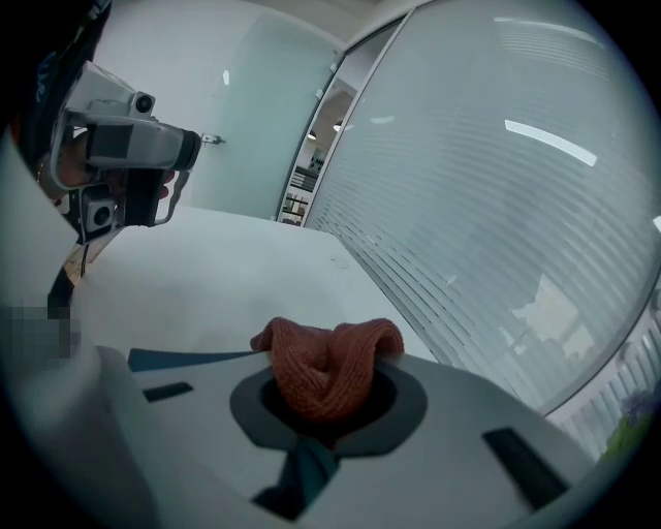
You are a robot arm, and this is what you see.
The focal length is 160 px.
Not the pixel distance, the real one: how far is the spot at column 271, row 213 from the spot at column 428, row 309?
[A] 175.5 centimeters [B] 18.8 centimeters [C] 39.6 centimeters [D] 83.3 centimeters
A

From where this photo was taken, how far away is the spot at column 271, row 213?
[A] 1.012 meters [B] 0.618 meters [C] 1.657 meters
C

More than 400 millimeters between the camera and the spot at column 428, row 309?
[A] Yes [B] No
B

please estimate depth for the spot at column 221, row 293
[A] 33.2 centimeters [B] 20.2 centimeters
B

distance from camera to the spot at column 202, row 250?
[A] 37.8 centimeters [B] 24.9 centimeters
B

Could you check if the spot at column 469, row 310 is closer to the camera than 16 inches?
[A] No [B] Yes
B

